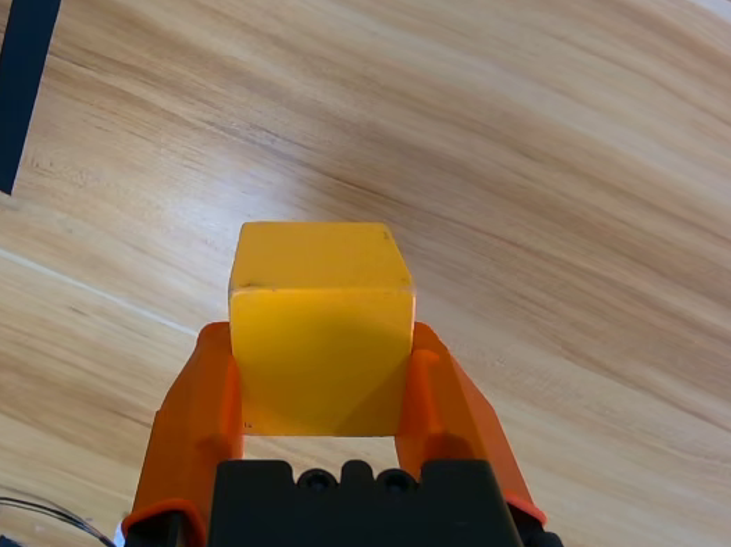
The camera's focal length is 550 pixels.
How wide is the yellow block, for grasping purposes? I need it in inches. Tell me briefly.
That'd be about 1.6 inches.
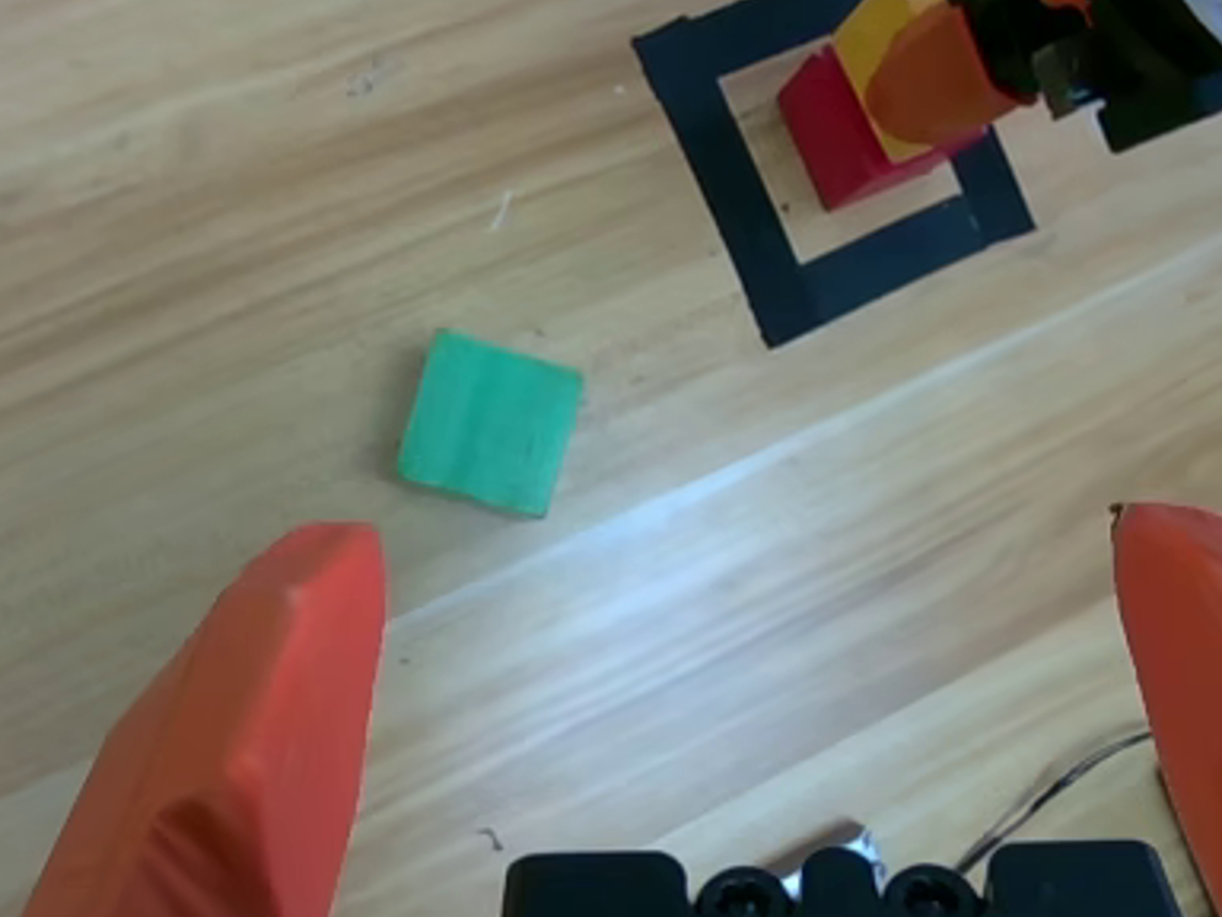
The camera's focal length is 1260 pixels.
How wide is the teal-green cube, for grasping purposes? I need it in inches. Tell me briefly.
That'd be about 1.6 inches.
